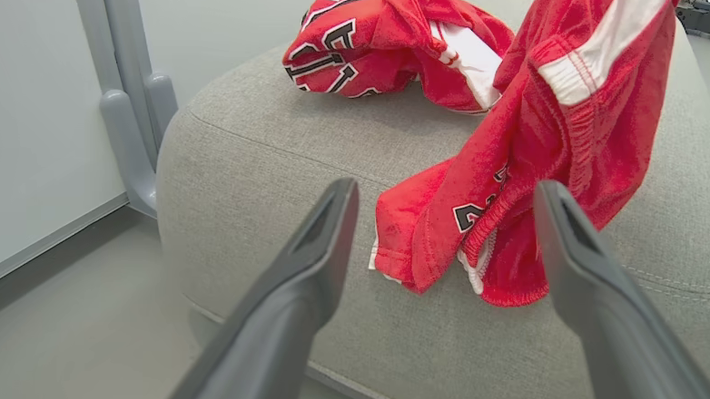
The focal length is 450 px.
Work out how far the grey upright post at 125,84 is from the camera's viewpoint.
a: 26.2 inches b: 56.4 inches c: 12.2 inches
Answer: a: 26.2 inches
Work out how far the spot at 659,138 is from the camera's viewpoint.
a: 14.2 inches b: 29.8 inches c: 62.6 inches d: 131.4 inches
Answer: a: 14.2 inches
Work out how far the spot at 514,389 is from the camera's viewpoint.
a: 23.7 inches b: 13.0 inches c: 7.1 inches
Answer: b: 13.0 inches
Work out how far the spot at 261,170 is from the camera's viewpoint.
a: 15.1 inches b: 32.2 inches
Answer: a: 15.1 inches
Work out how far the spot at 4,294 is from the camera's viewpoint.
a: 9.2 inches b: 15.5 inches c: 26.0 inches d: 43.7 inches
Answer: c: 26.0 inches
